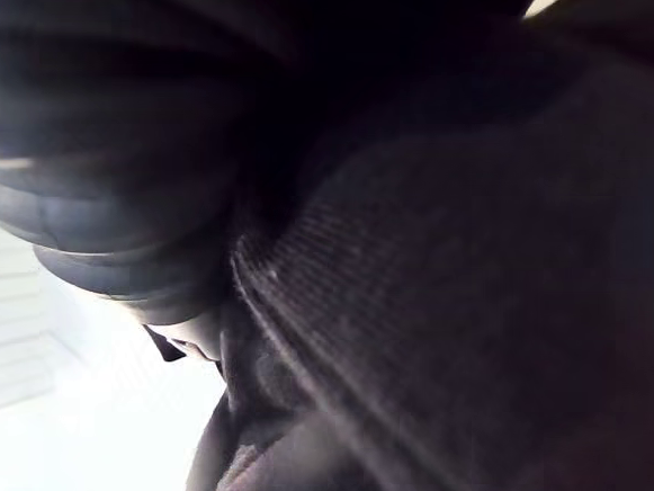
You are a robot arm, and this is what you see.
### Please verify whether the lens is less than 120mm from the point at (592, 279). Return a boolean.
True

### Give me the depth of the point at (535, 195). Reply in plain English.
79mm or so.

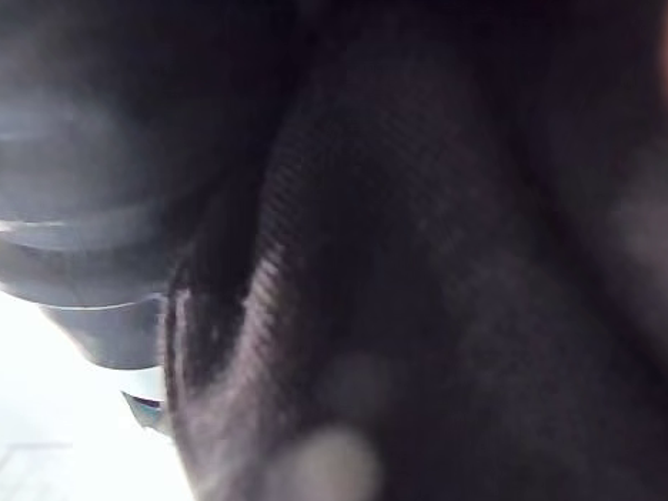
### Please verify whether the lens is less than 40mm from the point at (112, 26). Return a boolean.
False

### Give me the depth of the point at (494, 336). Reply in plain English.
67mm or so.

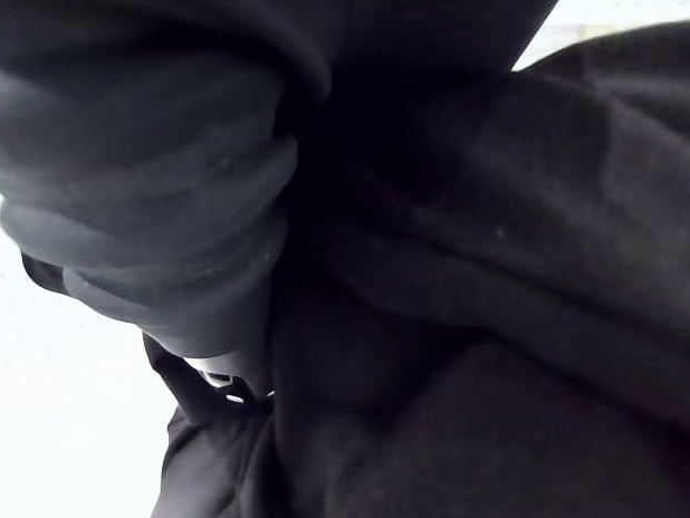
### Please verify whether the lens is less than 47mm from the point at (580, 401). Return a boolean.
False

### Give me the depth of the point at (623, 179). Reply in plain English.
69mm or so.

